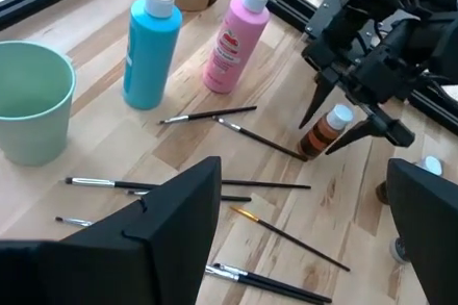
Of two statements, 'the small brown paint bottle at (324, 133) is left of the centre' and 'the small brown paint bottle at (324, 133) is right of the centre', which is false, the first or the second?
Answer:
the first
Would it be wrong to deny that the small brown paint bottle at (324, 133) is to the left of the pink bottle at (247, 17), from the camera's perspective?
Answer:
no
If I exchange the positions of the green cup and the pink bottle at (247, 17), which way does the pink bottle at (247, 17) travel in this photo, left or right?
Answer:
left
Trimming the image upward from its lower edge, which of the small brown paint bottle at (324, 133) or the green cup is the last to be trimmed off?
Answer:
the green cup
Would a line sliding down from the top of the photo reach the small brown paint bottle at (324, 133) before the pink bottle at (247, 17)?
Answer:
no
Would swinging the camera left bring the green cup closer to the middle of the image?
Answer:
yes
